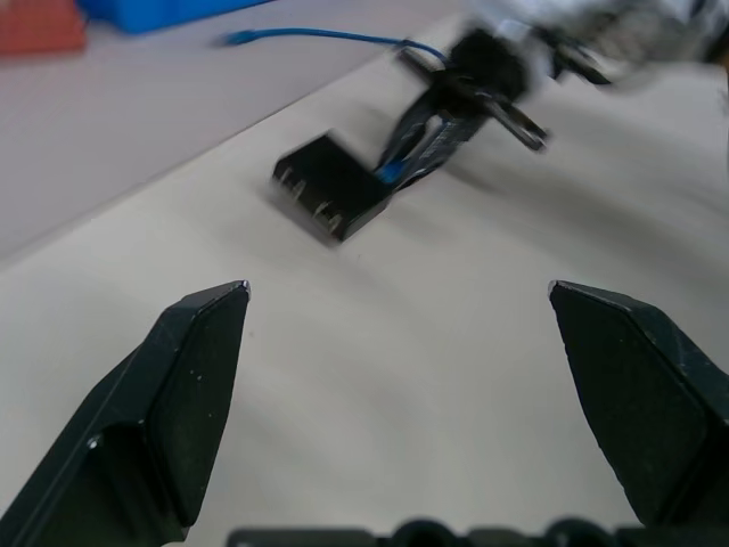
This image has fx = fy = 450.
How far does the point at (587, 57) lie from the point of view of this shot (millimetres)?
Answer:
290 millimetres
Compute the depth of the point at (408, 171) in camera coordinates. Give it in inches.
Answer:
11.2 inches
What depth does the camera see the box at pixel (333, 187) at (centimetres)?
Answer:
25.7 centimetres
